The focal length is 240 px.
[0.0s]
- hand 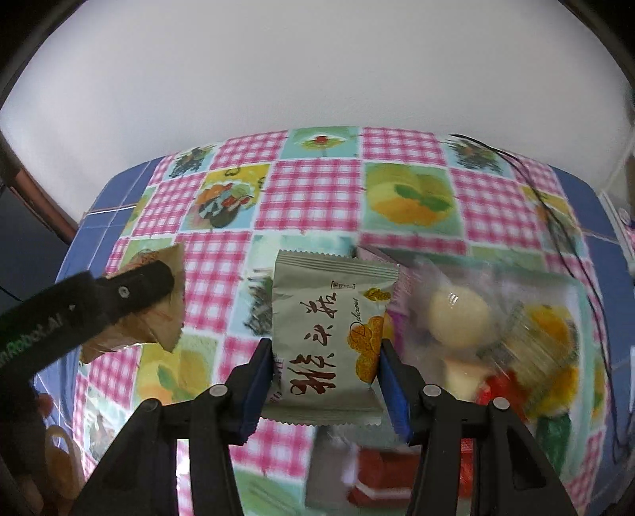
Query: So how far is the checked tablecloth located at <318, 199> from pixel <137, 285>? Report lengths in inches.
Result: Approx. 9.1 inches.
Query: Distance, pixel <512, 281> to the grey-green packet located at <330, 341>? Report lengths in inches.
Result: Approx. 8.6 inches.
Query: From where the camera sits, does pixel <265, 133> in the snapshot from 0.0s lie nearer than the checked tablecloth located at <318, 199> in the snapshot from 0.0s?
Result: No.
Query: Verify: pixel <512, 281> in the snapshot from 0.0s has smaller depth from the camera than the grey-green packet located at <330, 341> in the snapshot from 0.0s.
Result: No.
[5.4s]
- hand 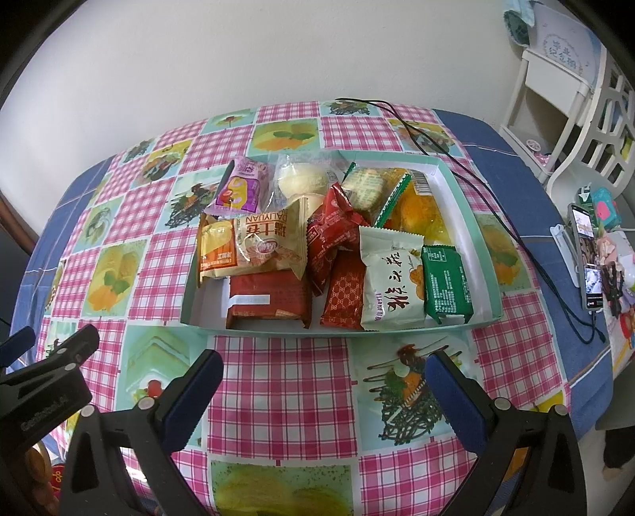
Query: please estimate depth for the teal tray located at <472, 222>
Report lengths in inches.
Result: Approx. 9.1 inches.
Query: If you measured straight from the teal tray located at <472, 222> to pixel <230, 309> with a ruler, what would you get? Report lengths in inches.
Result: Approx. 10.4 inches.
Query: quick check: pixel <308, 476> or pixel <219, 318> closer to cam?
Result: Pixel <308, 476>.
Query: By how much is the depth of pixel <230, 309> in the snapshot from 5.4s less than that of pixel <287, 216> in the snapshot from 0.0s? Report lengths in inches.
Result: 3.2 inches.
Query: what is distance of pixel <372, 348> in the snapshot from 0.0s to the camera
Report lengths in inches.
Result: Approx. 4.1 inches.
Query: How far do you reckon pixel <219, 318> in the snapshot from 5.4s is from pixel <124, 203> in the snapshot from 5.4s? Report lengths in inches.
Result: Approx. 12.8 inches.
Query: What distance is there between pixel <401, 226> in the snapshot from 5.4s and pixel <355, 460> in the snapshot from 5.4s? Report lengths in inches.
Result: Approx. 8.4 inches.
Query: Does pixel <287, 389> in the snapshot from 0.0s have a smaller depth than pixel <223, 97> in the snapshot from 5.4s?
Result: Yes.
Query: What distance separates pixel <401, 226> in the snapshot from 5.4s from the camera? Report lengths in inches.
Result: Approx. 9.0 inches.
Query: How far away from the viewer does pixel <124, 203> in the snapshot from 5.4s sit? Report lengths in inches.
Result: Approx. 12.4 inches.
